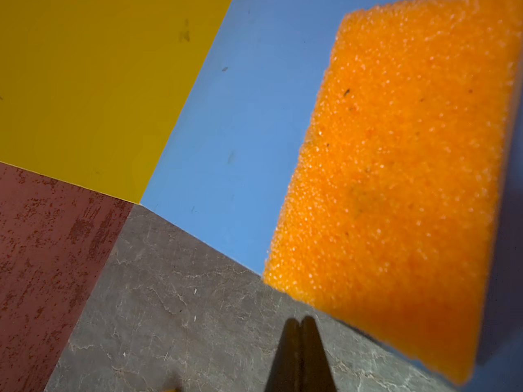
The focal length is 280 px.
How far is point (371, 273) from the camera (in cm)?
8.3
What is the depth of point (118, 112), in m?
0.19
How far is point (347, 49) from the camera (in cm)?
11.8
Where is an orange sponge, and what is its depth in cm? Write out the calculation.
Location: (380, 248)
Opposite edges: (302, 147), (501, 181)
Apparent size = √((501 - 302)² + (181 - 147)²) = 202 px
Actual size ≈ 6.6 cm
Distance = focal length × actual size / apparent size = 280 × 6.6 / 202 = 9.1 cm
